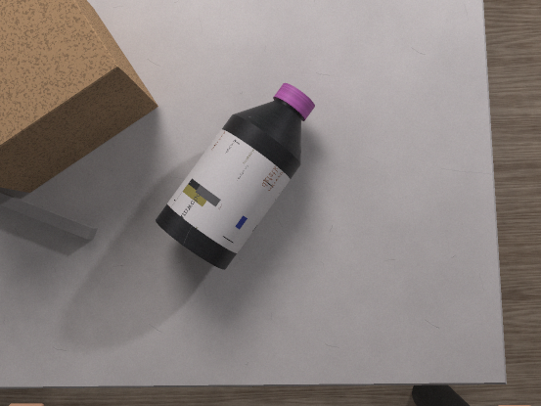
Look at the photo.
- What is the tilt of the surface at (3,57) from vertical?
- 90 degrees
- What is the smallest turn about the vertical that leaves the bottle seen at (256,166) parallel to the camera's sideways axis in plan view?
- 54 degrees
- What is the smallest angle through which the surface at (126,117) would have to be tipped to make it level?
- 90 degrees
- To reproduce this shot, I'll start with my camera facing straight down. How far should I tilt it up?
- 5 degrees
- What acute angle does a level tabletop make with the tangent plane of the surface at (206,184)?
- 20 degrees
